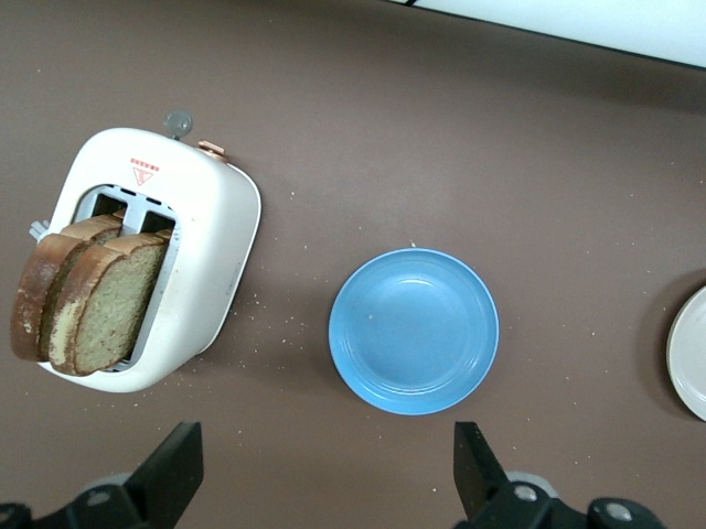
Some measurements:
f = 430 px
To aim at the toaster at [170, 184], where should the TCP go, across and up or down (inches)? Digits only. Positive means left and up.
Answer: [5.5, 4.5]
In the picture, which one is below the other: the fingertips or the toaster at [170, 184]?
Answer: the fingertips
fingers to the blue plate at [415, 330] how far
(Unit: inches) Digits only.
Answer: 14.2
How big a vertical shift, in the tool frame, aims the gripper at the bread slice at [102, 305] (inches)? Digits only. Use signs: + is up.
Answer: 1.0
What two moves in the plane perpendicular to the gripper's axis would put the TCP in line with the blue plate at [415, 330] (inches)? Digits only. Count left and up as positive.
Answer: [-3.2, -1.6]
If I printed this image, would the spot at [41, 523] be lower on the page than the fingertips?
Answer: yes
